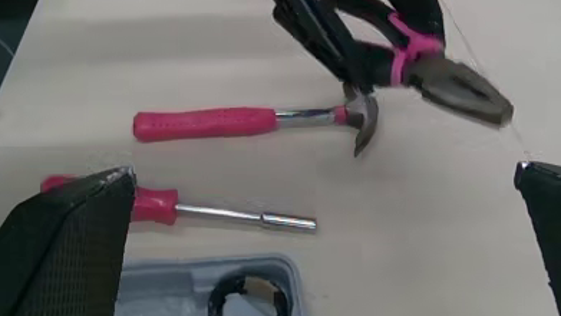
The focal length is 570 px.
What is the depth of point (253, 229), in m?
0.362
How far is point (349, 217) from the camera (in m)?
0.369
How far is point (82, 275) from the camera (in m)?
0.076
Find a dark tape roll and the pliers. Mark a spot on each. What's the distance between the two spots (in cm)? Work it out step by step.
Dark tape roll: at (246, 285), depth ≈ 30.5 cm
Pliers: at (415, 62), depth ≈ 26.7 cm
Offset in the image plane ≈ 14.2 cm
Depth offset = 30.5 − 26.7 = 3.8 cm
Straight-line distance = √(offset in the image plane² + depth offset²) = √(14.2² + 3.8²) = 14.7 cm
